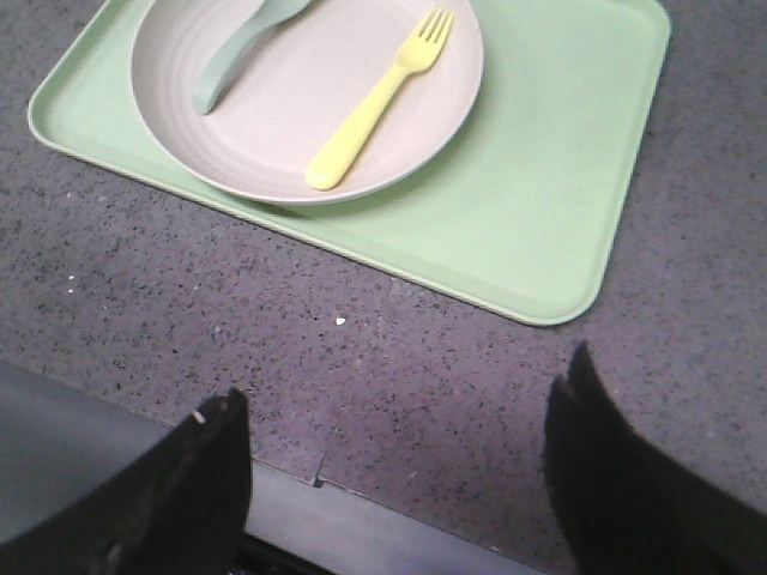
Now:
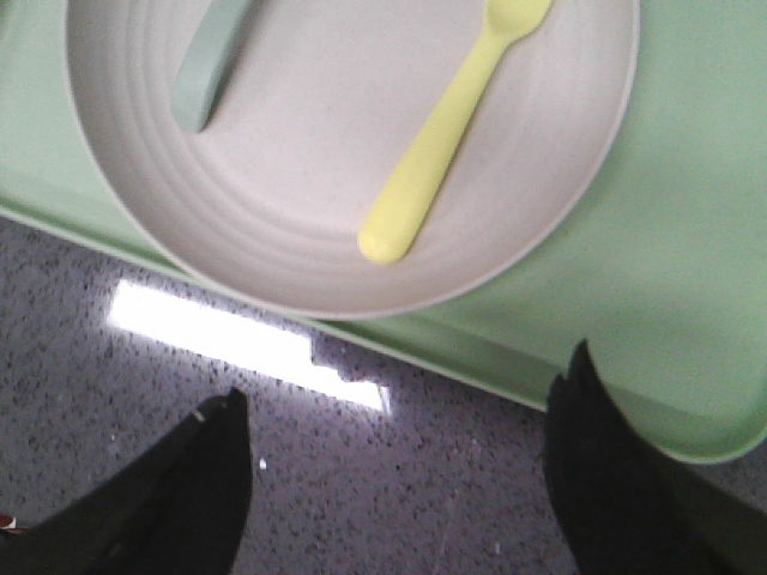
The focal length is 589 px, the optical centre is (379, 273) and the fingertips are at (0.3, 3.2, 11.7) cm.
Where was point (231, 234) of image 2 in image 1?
[220, 168]
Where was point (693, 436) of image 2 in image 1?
[538, 311]
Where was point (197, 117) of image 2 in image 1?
[206, 102]
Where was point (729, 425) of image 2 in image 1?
[563, 304]
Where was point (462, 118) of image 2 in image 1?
[375, 113]
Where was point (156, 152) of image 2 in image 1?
[176, 121]
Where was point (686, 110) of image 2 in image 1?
[526, 121]
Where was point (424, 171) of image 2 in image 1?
[349, 140]
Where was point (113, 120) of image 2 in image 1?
[154, 105]
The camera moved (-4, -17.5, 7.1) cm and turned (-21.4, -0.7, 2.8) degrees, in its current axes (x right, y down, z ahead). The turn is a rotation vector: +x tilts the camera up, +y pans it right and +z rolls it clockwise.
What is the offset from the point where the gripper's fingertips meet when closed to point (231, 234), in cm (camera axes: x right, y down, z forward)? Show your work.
Match in image 1: (220, 168)
Lens distortion: small
Corrected for the turn = (220, 168) rotated by (21.4, 0.7, -2.8) degrees = (193, -77)
Parallax in y = -77 - 234 = -311 px
Pixels from centre = -77 - 273 = -350 px
Depth = (focal length × move down - pixels from centre × move ahead) / parallax = (589 × (-17.5) - (-350) × 7.1) / (-311) = (-10307.5 - (-2485)) / (-311) = -7822.5 / (-311) = 25.2 cm
Right of the camera = (x - centre x) × depth / focal length = (231 - 379) × 25.2 / 589 = -6.3 cm
Down from the camera = (y - centre y) × depth / focal length = (234 - 273) × 25.2 / 589 = -1.7 cm
From the fingertips = (right, down, depth) - fingertips = (-6.3, -1.7, 25.2) - (0.3, 3.2, 11.7) = (-6.6, -4.9, 13.5) cm
Would closing now pinch that exact spot? no
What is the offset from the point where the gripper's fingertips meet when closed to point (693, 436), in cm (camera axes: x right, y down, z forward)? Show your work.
Match in image 1: (538, 311)
Lens distortion: small
Corrected for the turn = (538, 311) rotated by (21.4, 0.7, -2.8) degrees = (550, 76)
Parallax in y = 76 - 436 = -360 px
Pixels from centre = 76 - 273 = -197 px
Depth = (focal length × move down - pixels from centre × move ahead) / parallax = (589 × (-17.5) - (-197) × 7.1) / (-360) = (-10307.5 - (-1398.7)) / (-360) = -8908.8 / (-360) = 24.7 cm
Right of the camera ≈ 13.0 cm
Down from the camera ≈ 6.8 cm
From the fingertips = (right, down, depth) - fingertips = (13.0, 6.8, 24.7) - (0.3, 3.2, 11.7) = (12.7, 3.6, 13.0) cm
Would closing now pinch that exact spot? no
